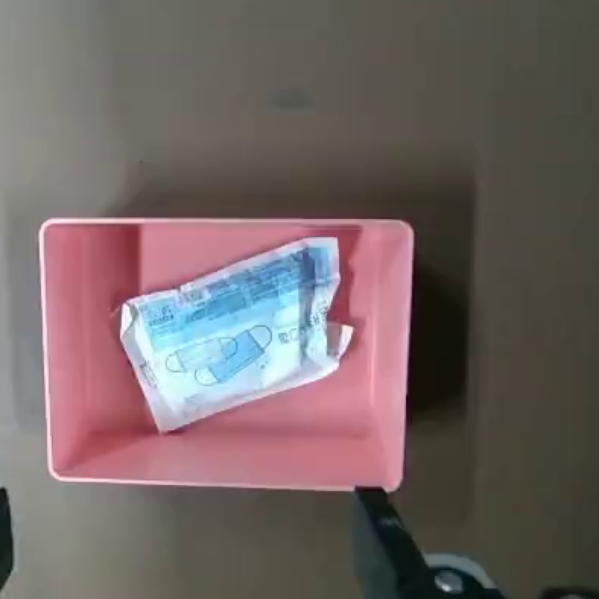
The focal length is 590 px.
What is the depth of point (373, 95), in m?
0.58
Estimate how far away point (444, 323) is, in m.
0.60
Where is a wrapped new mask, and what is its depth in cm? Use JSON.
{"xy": [239, 332], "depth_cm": 58.6}
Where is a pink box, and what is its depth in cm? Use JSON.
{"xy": [224, 476], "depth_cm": 54.0}
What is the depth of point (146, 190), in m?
0.61
